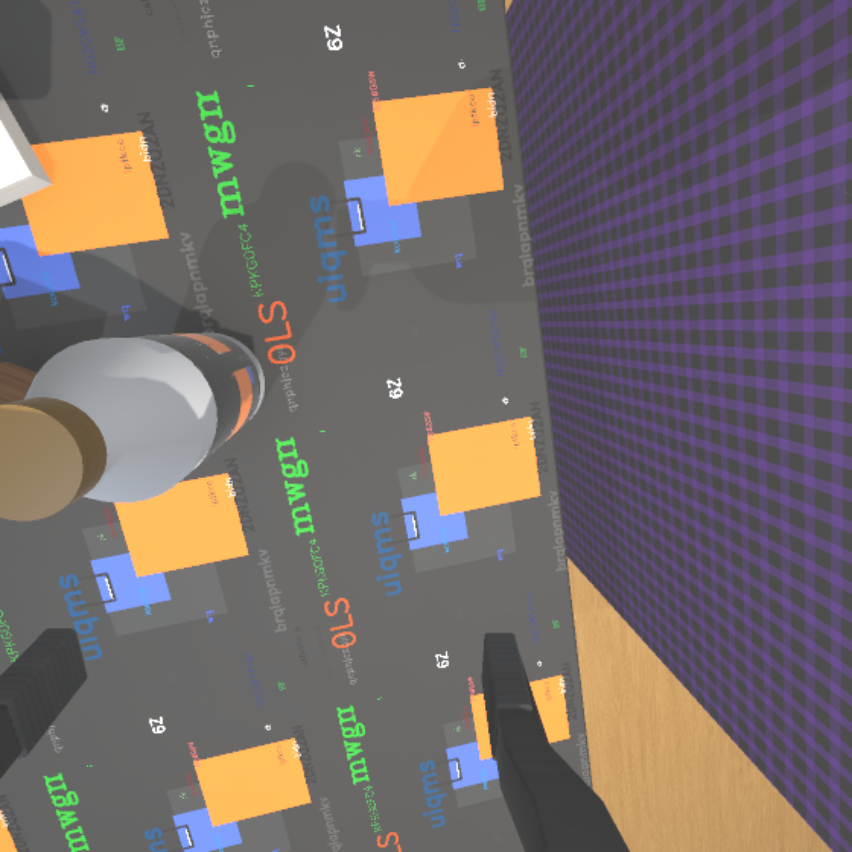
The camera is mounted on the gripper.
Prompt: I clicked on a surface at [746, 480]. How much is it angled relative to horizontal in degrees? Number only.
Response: 90

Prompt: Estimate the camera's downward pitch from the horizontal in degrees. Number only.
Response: 77

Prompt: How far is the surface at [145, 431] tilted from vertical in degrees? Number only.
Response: 25

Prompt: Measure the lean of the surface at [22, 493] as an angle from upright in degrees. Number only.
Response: 90

